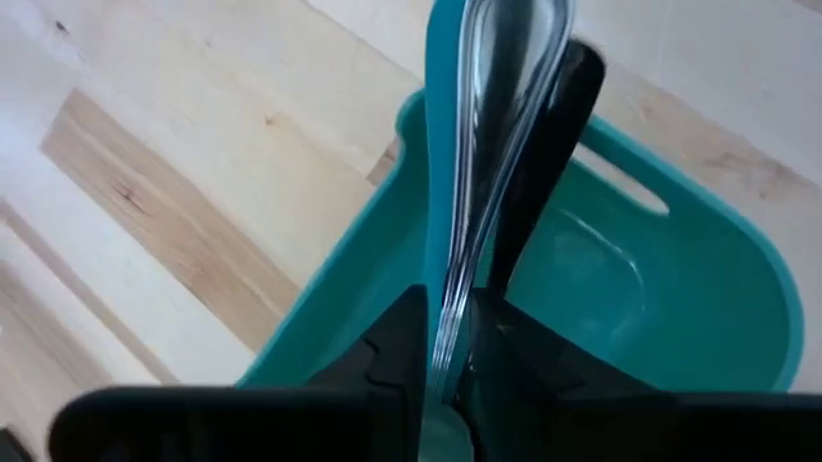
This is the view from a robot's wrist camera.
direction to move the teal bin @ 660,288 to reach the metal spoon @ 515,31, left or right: left
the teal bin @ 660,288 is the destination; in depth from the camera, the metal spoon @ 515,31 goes farther
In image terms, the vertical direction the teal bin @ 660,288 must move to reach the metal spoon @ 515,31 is up.
